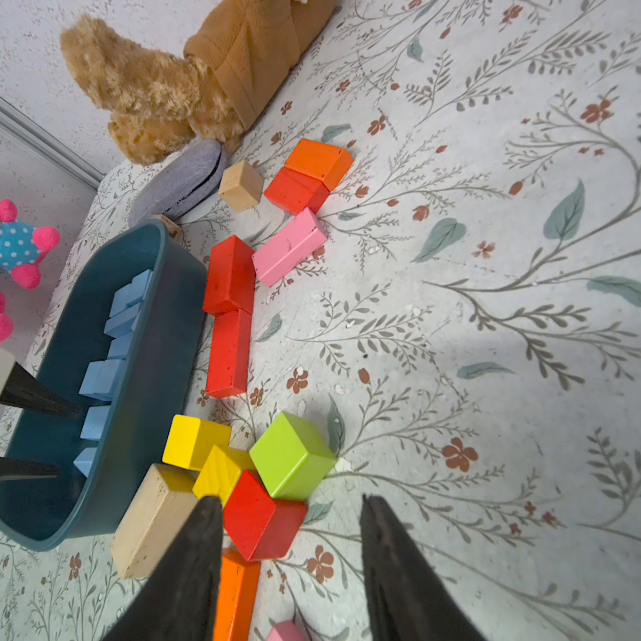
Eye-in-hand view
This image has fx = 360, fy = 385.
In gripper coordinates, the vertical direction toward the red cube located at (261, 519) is down.
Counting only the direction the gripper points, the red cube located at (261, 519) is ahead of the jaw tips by 2in.
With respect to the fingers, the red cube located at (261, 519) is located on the left.
